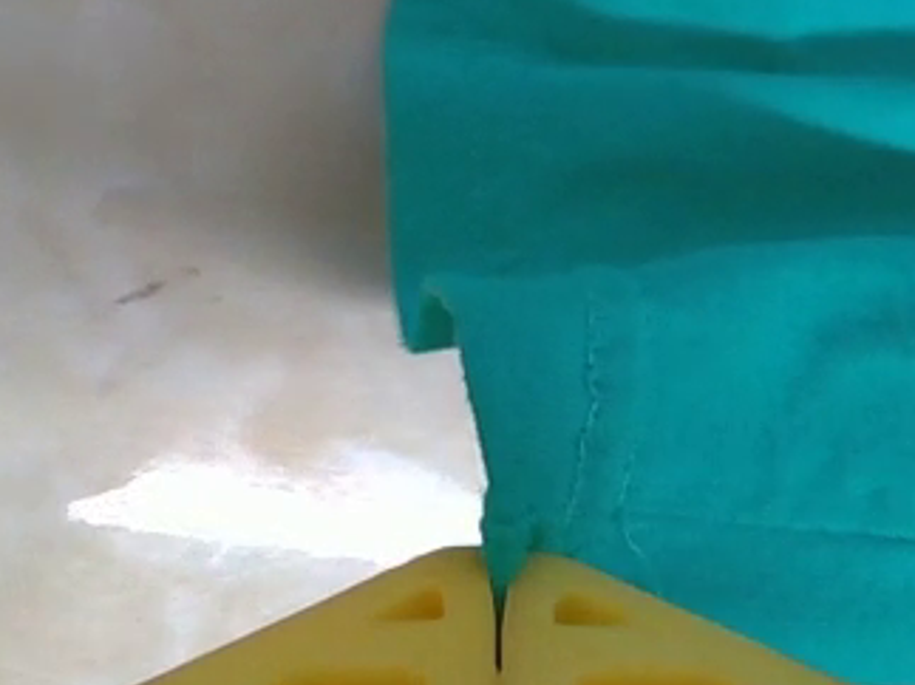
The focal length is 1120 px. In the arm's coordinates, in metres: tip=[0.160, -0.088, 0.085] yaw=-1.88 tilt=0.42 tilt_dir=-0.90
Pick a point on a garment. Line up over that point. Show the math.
Garment: at (902, 38)
Spot straight below the gripper: (376, 380)
Gap right in the picture ≈ 0.081 m
Gap up in the picture ≈ 0.051 m
Picture right, in the arm's axes = (cos(yaw), sin(yaw)) = (cos(-1.88), sin(-1.88)) = (-0.304, -0.953)
Picture up, in the arm's axes = (-sin(yaw), cos(yaw)) = (0.953, -0.304)
Move = gap right * picture right + gap up * picture up = 0.081 * (-0.304, -0.953) + 0.051 * (0.953, -0.304) = (0.024, -0.093) m
New position = tip + move = (0.160, -0.088) + (0.024, -0.093) = (0.184, -0.181) m
Distance to move = sqrt(0.024^2 + (-0.093)^2) = 0.096 m
Lined up before the move (within 0.02 m)? 0.096 >= 0.02, so no
